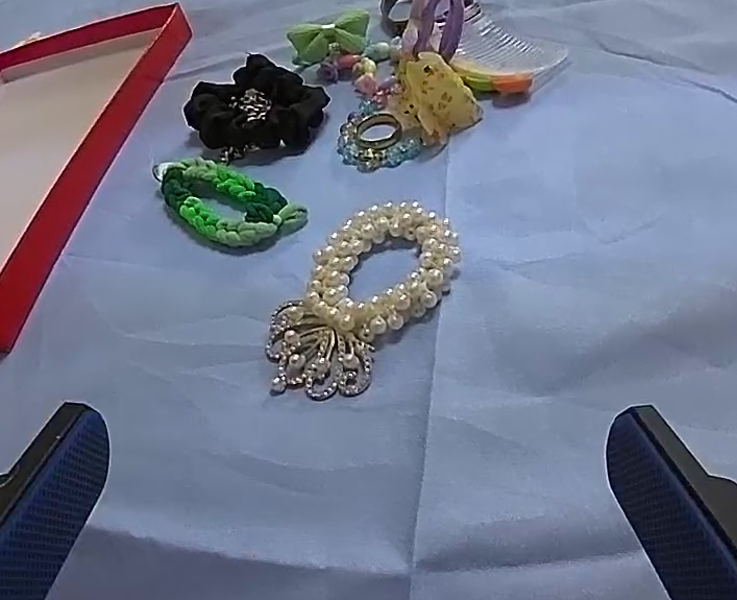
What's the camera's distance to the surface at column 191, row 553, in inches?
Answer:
7.6
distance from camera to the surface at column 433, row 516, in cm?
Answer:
18.2
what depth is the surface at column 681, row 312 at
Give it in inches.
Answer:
7.8
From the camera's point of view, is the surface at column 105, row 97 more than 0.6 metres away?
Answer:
No.
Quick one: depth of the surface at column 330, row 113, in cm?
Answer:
32.6
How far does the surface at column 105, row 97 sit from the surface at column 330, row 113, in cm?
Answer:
19.1
